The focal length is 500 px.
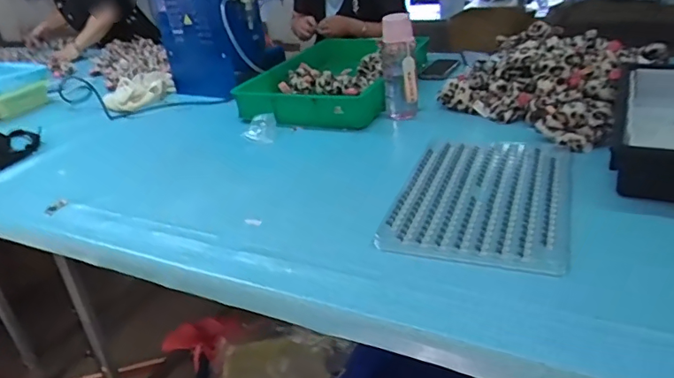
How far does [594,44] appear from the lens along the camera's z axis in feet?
3.800

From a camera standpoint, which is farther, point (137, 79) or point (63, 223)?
point (137, 79)

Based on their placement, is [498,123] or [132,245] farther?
[498,123]

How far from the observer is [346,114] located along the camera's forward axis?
3.801ft

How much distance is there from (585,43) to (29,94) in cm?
152.6

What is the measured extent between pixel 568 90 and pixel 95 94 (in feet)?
4.445

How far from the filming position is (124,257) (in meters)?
0.810

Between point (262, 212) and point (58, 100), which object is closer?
point (262, 212)

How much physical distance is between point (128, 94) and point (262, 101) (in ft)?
1.887

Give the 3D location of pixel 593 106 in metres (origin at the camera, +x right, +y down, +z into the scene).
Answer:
(0.517, -0.167, 1.009)

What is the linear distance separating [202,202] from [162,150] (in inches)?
9.58

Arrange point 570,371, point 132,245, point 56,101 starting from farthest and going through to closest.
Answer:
point 56,101
point 132,245
point 570,371

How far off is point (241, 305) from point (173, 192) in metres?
0.423

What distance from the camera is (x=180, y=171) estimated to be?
1.117 m

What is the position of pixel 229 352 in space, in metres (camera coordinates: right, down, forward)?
(-0.293, 0.448, 1.368)

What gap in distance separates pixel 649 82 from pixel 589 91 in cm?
11.5

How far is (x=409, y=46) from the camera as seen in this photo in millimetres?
1092

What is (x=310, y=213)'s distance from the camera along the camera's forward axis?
1.042 meters

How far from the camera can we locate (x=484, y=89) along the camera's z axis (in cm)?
117.3

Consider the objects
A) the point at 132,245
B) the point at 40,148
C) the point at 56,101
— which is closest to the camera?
the point at 132,245

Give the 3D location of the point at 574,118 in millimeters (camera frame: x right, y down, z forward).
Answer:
(461, -137, 973)

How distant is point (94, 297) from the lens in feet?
4.564

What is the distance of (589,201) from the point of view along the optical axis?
0.784 metres
